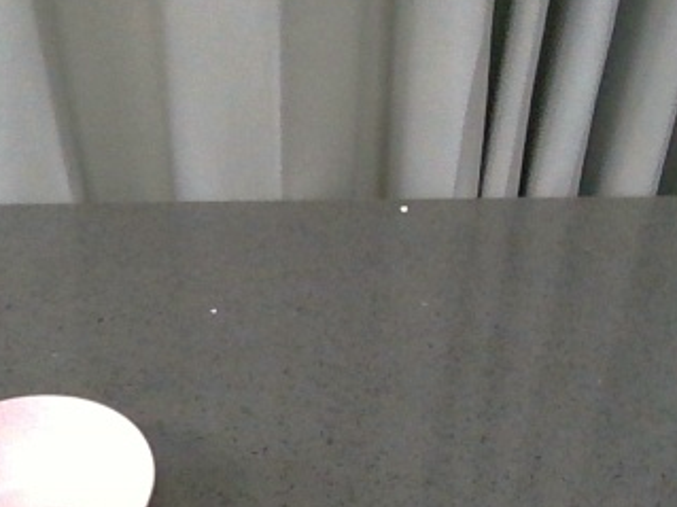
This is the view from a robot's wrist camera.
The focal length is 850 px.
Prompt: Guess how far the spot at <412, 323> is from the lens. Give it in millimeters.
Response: Approx. 572 mm

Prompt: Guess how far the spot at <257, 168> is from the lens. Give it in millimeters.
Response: Approx. 717 mm

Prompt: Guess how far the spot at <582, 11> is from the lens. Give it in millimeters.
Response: Approx. 645 mm

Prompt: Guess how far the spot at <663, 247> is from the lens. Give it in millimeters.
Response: Approx. 687 mm

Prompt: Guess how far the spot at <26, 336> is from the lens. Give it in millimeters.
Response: Approx. 541 mm

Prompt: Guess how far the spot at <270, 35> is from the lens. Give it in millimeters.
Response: Approx. 656 mm

